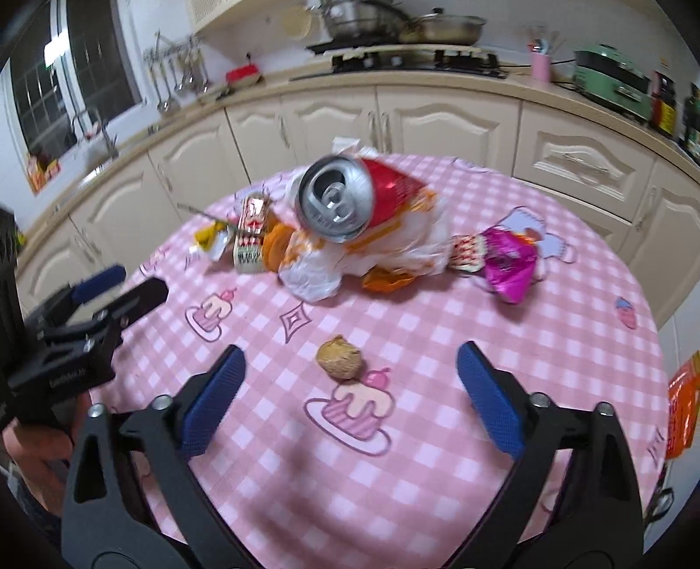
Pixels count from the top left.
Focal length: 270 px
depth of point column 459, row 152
25.8 in.
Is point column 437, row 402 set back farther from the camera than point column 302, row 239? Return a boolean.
False
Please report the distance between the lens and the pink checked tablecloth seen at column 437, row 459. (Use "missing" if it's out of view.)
4.4 in.
